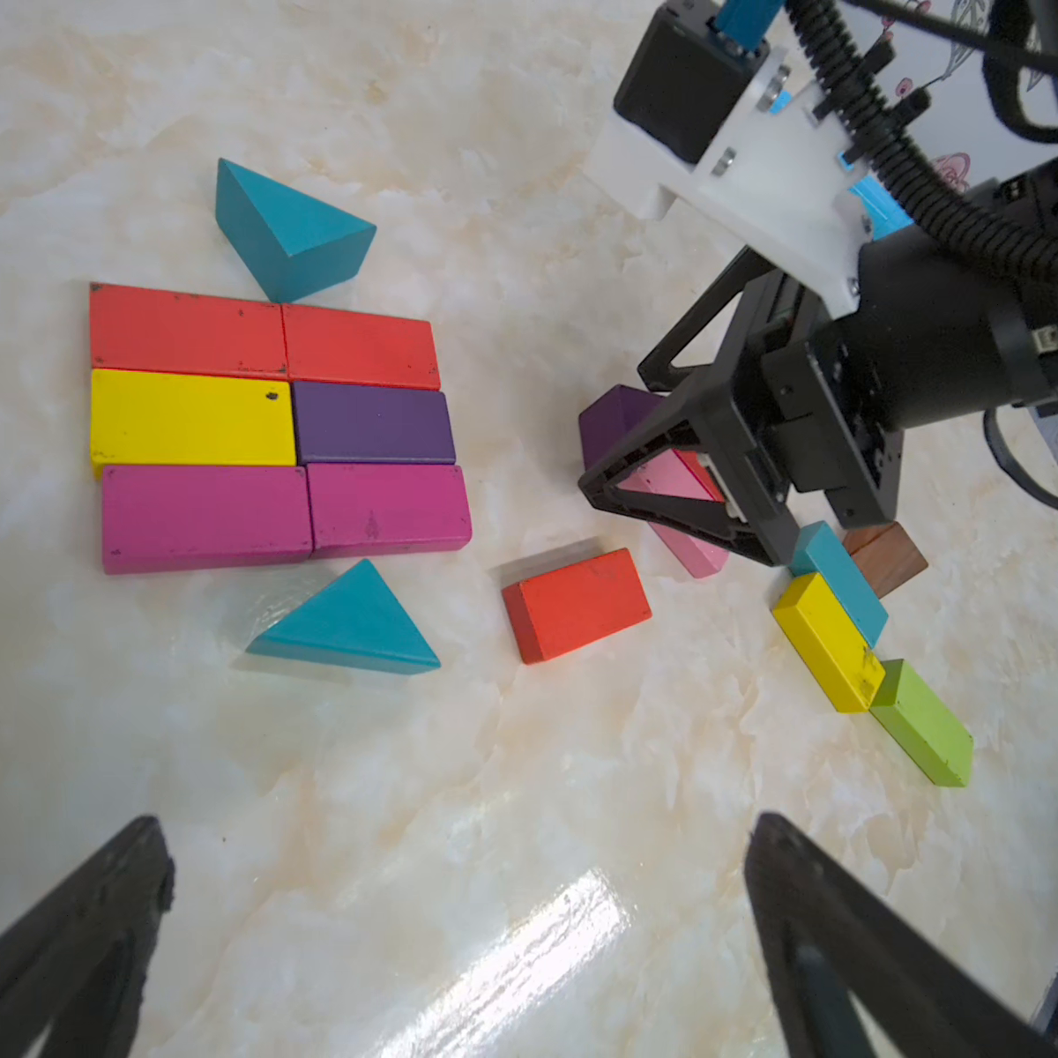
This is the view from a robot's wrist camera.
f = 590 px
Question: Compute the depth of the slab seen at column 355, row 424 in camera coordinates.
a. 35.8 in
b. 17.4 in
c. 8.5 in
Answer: c

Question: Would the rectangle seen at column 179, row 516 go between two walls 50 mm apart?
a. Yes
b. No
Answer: a

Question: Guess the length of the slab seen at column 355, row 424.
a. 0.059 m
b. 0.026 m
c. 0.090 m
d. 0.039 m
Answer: a

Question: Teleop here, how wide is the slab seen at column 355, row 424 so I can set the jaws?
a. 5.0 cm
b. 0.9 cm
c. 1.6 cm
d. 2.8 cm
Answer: d

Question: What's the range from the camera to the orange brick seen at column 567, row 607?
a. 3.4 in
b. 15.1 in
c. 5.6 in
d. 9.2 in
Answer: d

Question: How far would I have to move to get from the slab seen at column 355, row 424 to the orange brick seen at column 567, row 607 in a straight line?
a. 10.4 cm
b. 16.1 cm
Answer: a

